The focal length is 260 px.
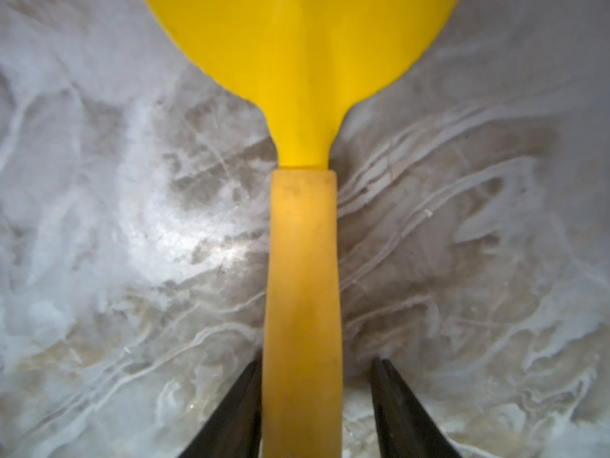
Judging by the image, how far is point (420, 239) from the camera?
0.080 meters

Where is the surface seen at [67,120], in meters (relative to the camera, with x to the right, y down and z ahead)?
(-0.066, -0.028, 0.075)

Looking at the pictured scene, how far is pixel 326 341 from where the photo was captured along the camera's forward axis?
7.4cm

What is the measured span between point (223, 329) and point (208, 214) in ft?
0.128

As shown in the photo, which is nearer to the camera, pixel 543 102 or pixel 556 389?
pixel 543 102

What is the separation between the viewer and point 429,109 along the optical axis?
69 millimetres

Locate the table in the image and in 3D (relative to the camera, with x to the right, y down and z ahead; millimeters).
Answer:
(78, 237), at (-71, 3, 85)

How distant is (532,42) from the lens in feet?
0.208

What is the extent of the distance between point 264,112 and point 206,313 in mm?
65

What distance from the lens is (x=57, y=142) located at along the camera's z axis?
0.077m

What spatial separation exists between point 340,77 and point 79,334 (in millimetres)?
118

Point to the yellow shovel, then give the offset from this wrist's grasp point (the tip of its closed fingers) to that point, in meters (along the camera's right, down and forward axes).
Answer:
(302,258), offset (-0.007, -0.043, -0.024)

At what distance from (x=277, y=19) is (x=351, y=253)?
0.205 feet

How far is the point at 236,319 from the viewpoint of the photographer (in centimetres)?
9.1

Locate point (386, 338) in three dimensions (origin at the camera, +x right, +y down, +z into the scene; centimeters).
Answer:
(3.0, 3.7, 9.1)

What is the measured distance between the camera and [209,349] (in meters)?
0.095

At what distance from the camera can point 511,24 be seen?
0.205ft

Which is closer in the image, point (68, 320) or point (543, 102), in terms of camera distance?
point (543, 102)
